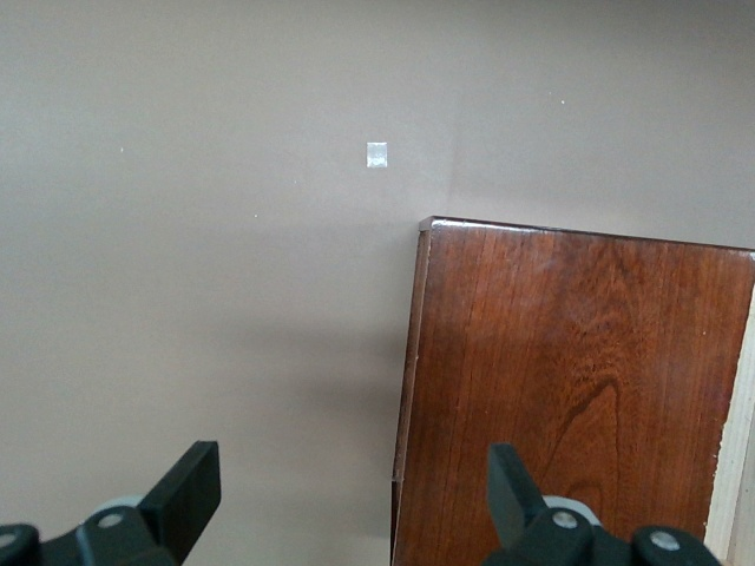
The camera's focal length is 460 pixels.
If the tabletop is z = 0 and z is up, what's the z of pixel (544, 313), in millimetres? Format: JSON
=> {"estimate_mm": 0}
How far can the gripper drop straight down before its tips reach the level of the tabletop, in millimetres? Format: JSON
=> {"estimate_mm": 201}
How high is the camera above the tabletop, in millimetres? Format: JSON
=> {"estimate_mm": 357}
